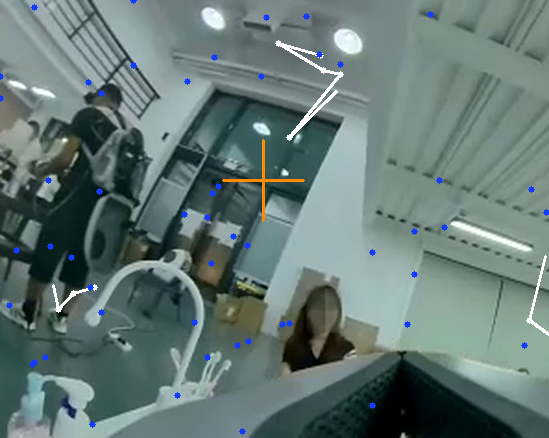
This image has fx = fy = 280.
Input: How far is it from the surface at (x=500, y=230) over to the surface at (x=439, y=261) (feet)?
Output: 5.3
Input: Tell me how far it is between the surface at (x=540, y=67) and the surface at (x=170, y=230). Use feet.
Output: 20.7
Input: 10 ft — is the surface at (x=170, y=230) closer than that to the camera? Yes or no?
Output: No.
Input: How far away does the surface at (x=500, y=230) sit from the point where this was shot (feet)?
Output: 9.6
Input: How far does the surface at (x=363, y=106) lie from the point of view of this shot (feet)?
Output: 17.4
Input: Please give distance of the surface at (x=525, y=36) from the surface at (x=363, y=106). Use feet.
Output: 14.8
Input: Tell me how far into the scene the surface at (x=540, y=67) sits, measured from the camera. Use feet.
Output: 3.3
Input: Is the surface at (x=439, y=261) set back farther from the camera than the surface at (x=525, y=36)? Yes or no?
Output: Yes.
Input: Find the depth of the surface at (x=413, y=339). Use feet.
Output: 13.5
